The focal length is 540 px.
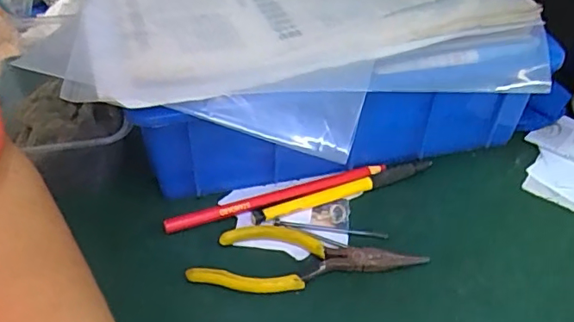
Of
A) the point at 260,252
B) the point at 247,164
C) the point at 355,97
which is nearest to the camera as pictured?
the point at 355,97

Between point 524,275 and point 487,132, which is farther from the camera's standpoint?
point 487,132

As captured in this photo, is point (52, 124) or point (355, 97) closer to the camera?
point (355, 97)

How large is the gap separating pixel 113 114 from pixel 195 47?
0.070 metres

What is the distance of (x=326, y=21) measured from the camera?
36.7 cm

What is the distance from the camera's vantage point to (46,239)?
23.9cm

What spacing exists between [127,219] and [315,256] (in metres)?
0.127

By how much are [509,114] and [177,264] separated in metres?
0.257

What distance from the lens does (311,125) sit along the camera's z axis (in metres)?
0.320

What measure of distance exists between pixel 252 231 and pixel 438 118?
0.500 ft

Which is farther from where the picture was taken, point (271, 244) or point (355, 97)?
point (271, 244)

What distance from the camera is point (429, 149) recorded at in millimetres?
408

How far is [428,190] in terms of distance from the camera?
0.389 meters

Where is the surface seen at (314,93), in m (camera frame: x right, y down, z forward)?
(0.016, -0.039, 0.317)

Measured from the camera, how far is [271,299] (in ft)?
1.072

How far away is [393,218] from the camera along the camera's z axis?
14.60 inches

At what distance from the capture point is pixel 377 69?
1.142ft

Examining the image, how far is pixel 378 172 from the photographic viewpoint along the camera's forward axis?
39.6 cm

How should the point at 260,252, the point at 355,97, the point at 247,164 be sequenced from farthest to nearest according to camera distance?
the point at 247,164 > the point at 260,252 > the point at 355,97

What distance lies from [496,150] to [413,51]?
12.1cm

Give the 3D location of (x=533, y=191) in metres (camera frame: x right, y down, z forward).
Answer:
(0.179, 0.022, 0.396)

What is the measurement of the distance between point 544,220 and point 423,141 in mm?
98

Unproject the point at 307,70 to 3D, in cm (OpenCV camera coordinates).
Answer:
(1.2, -5.5, 33.2)
